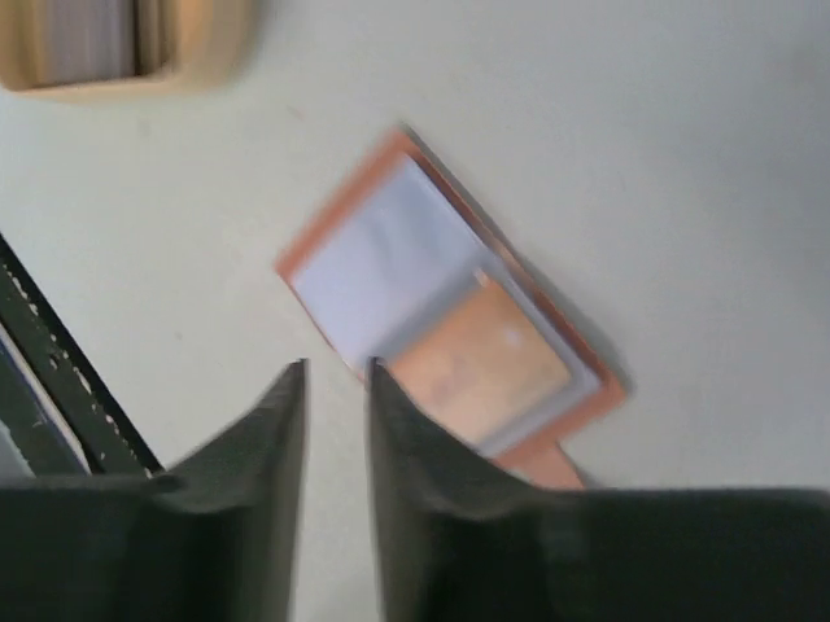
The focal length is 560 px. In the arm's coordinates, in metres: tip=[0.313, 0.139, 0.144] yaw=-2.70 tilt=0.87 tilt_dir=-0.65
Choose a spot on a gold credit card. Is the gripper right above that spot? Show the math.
Gold credit card: pixel (480, 369)
Spot straight below the gripper: (466, 315)
Error right in the image ≈ 0.008 m
Error up in the image ≈ -0.025 m
Image right, in the arm's axes = (cos(yaw), sin(yaw)) = (cos(-2.70), sin(-2.70)) = (-0.904, -0.427)
Image up, in the arm's axes = (-sin(yaw), cos(yaw)) = (0.427, -0.904)
Move = error right × image right + error up × image up = 0.008 × (-0.904, -0.427) + (-0.025) × (0.427, -0.904) = (-0.018, 0.019) m
Goal = tip + move = (0.313, 0.139) + (-0.018, 0.019) = (0.295, 0.158) m
Distance to move = √((-0.018)² + 0.019²) = 0.026 m
Lined up (within 0.02 m)? 0.026 ≥ 0.02, so no
